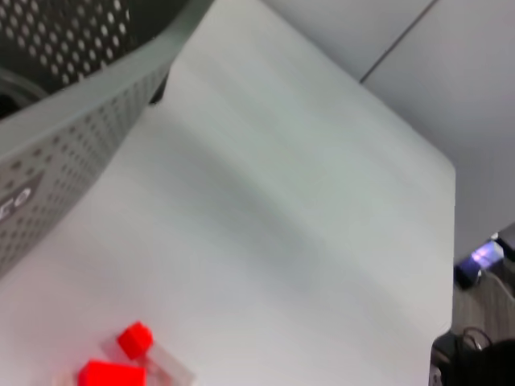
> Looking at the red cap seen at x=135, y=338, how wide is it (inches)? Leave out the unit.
0.7
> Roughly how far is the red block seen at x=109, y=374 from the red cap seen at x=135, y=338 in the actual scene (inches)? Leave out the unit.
1.0
